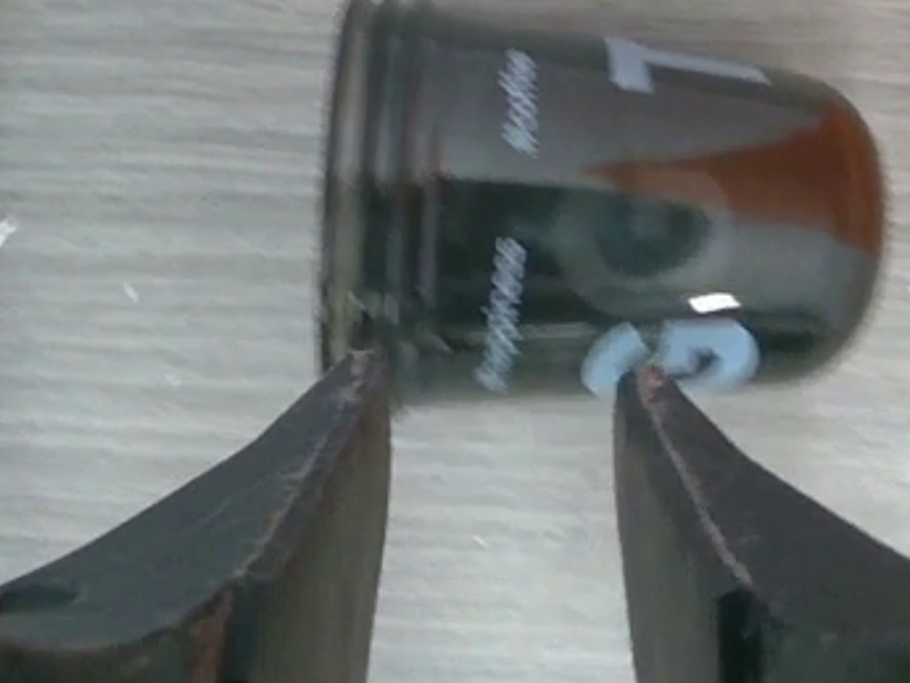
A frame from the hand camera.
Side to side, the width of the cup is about 66 millimeters.
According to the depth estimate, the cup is 204 millimeters from the camera.
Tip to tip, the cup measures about 105 millimeters.
